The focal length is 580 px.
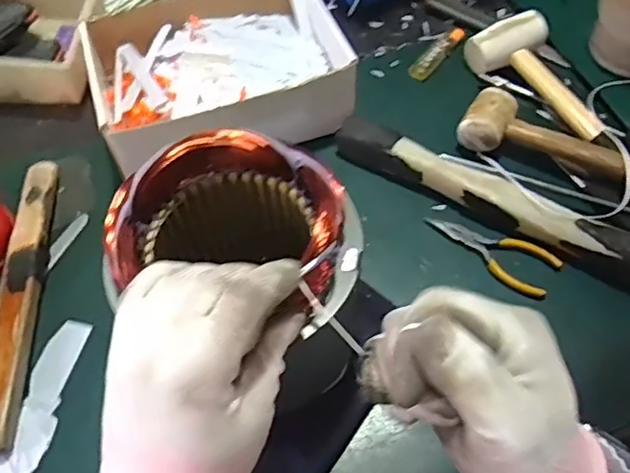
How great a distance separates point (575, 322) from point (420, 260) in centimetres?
14.7

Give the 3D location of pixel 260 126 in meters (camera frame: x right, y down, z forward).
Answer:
(-0.053, -0.108, 0.581)

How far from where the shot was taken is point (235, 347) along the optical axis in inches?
10.15

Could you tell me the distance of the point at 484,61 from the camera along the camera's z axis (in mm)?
633

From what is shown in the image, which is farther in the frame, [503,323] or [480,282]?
[480,282]

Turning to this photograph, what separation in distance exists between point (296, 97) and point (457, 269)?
0.751 ft

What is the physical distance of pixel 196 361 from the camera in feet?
0.825

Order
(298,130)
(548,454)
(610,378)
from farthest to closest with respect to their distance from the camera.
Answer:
(298,130)
(610,378)
(548,454)

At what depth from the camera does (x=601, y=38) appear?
0.630 meters

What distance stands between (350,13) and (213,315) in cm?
53.2

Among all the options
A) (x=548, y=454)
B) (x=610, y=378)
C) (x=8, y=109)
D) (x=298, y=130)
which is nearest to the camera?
(x=548, y=454)

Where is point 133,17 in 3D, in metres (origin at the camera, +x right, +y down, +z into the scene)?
(-0.189, -0.227, 0.622)

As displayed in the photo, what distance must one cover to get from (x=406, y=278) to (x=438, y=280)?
0.029 metres

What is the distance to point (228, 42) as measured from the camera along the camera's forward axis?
2.019ft

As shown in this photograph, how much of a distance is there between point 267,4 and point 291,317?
46.6 centimetres

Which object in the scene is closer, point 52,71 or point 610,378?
point 610,378

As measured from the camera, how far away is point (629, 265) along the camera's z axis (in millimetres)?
478

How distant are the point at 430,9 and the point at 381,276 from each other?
376 millimetres

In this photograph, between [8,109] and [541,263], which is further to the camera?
[8,109]

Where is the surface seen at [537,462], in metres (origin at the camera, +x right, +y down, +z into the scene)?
(0.091, 0.093, 0.232)

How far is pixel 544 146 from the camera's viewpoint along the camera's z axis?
0.563 meters

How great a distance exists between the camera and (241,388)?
0.279 meters

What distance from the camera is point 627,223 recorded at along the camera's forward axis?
1.706 feet
